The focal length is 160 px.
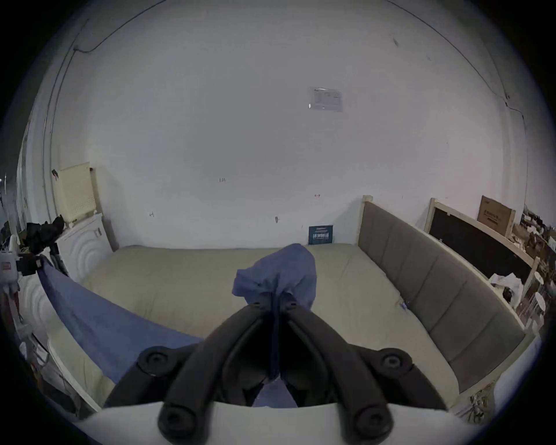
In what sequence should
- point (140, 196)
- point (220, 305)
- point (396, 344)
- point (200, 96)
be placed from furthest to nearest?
point (140, 196), point (200, 96), point (220, 305), point (396, 344)

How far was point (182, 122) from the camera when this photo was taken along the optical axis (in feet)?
2.691

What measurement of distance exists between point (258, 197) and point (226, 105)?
628mm

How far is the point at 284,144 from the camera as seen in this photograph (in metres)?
0.924

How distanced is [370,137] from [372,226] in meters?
0.609

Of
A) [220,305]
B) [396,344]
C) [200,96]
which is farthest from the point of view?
[200,96]

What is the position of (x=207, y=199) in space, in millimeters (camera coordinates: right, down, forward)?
(-468, -152, 1021)

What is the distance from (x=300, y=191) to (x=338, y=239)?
46.3 cm

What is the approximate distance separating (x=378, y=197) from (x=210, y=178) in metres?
1.184

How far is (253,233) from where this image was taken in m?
1.120

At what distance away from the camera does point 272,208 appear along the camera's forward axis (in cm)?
106.7

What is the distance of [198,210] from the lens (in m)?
1.045

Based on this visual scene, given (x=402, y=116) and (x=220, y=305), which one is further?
(x=402, y=116)

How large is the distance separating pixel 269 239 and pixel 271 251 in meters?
0.109

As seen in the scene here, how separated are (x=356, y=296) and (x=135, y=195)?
159.3 cm

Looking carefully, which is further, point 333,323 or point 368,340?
point 333,323

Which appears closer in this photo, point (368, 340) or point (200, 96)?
point (368, 340)

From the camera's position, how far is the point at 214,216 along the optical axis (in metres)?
1.067

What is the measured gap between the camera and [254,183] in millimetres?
1003

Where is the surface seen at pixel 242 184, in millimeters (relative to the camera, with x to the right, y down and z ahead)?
(-223, -239, 1001)

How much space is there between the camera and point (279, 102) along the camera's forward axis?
824 mm

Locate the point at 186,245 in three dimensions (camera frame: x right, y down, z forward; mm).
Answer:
(-701, 174, 1132)

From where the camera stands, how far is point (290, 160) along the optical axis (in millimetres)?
963
